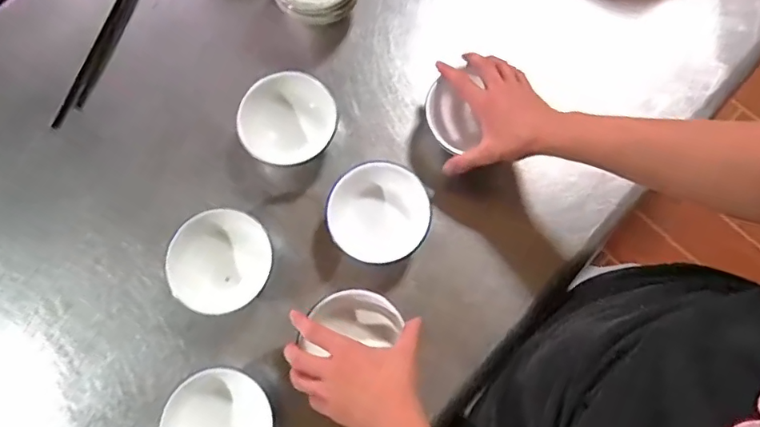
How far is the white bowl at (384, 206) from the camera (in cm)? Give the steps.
Edge pixels: (324, 212), (432, 212)
True span ≈ 12.3 cm
Span in pixels = 432 - 324 = 108 px
Focal length ≈ 510 px
Depth = focal length × true span / span in pixels = 510 × 12.3 / 108 = 58.1 cm
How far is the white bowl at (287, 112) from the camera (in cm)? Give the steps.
Edge pixels: (236, 118), (337, 118)
True span ≈ 12.0 cm
Span in pixels = 337 - 236 = 101 px
Depth = focal length × true span / span in pixels = 510 × 12.0 / 101 = 60.6 cm
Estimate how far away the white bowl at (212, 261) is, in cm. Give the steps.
Edge pixels: (164, 261), (273, 261)
True span ≈ 12.1 cm
Span in pixels = 273 - 164 = 109 px
Depth = focal length × true span / span in pixels = 510 × 12.1 / 109 = 56.6 cm
